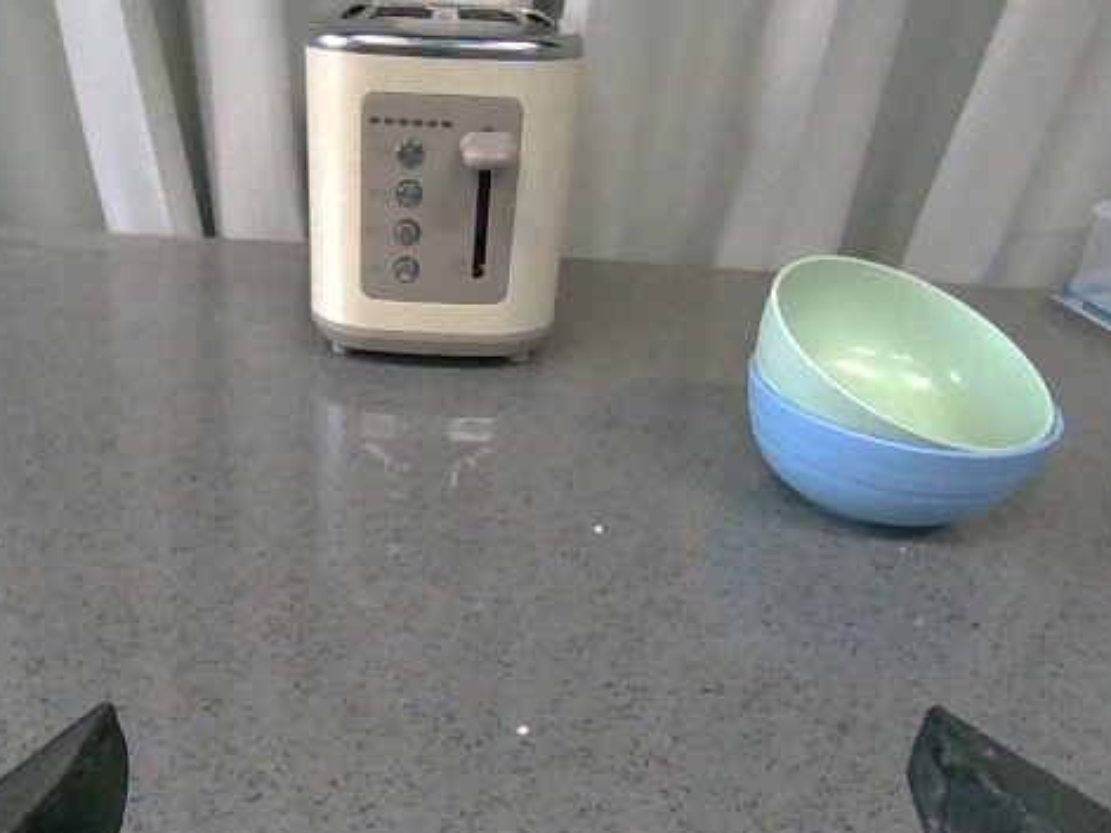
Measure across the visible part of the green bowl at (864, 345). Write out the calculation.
True size ≈ 13.6 cm
Edge pixels: (766, 313), (1054, 409)
Size in pixels = √((1054 − 766)² + (409 − 313)²) = 304 px
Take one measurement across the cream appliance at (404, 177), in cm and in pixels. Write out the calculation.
True size ≈ 14.2 cm
Edge pixels: (310, 174), (567, 183)
Size in pixels = √((567 − 310)² + (183 − 174)²) = 257 px
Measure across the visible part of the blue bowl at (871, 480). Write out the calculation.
True size ≈ 11.4 cm
Edge pixels: (752, 433), (1029, 477)
Size in pixels = √((1029 − 752)² + (477 − 433)²) = 280 px
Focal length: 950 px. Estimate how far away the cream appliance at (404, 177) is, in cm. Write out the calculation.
Distance from the camera = focal length × true size ÷ size in pixels = 950 × 14.2 ÷ 257 = 52.5 cm
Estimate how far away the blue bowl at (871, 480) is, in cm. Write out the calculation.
Distance from the camera = focal length × true size ÷ size in pixels = 950 × 11.4 ÷ 280 = 38.7 cm
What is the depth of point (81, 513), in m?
0.416
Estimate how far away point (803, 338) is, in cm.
47.6
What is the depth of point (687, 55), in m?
0.719
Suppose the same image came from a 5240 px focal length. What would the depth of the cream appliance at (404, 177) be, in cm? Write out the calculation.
Distance from the camera = focal length × true size ÷ size in pixels = 5240 × 14.2 ÷ 257 = 289.5 cm
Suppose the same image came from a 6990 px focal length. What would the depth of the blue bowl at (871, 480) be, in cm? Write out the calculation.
Distance from the camera = focal length × true size ÷ size in pixels = 6990 × 11.4 ÷ 280 = 284.6 cm
